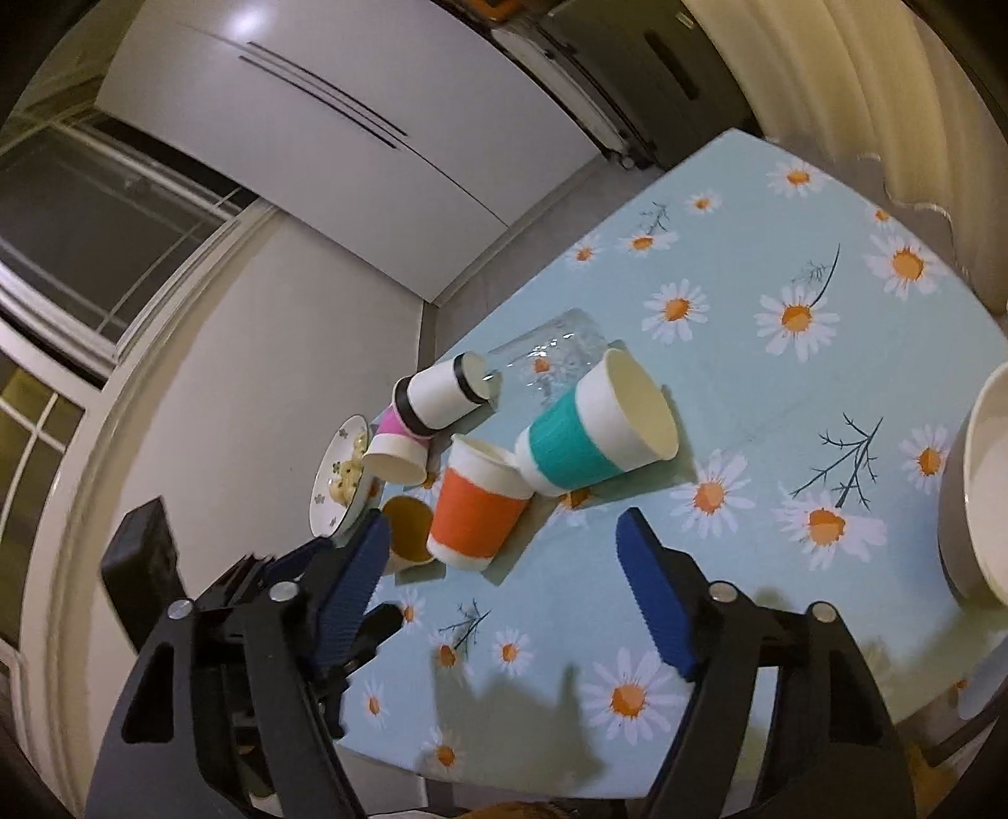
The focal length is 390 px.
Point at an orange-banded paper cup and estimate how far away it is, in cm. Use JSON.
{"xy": [484, 496], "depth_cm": 27.1}
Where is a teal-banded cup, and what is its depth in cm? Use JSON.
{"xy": [614, 424], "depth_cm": 20.4}
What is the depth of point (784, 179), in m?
0.224
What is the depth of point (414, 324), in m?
1.602
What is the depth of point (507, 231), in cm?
148.9
